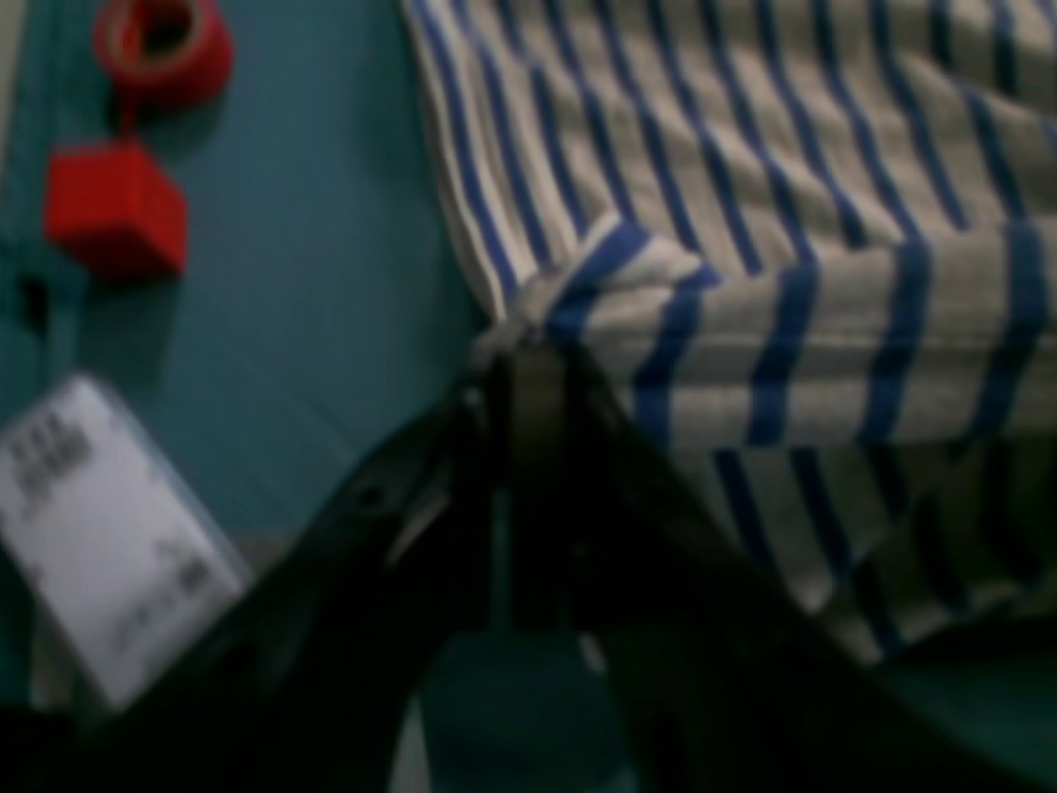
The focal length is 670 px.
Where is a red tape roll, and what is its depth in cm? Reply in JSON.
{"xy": [164, 41], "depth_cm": 26.6}
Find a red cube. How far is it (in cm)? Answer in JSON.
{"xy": [115, 201], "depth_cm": 21.5}
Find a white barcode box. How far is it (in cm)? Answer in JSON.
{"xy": [131, 564], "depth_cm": 19.2}
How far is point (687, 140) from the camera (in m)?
0.233
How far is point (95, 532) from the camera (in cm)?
19.6
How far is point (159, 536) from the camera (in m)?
0.194
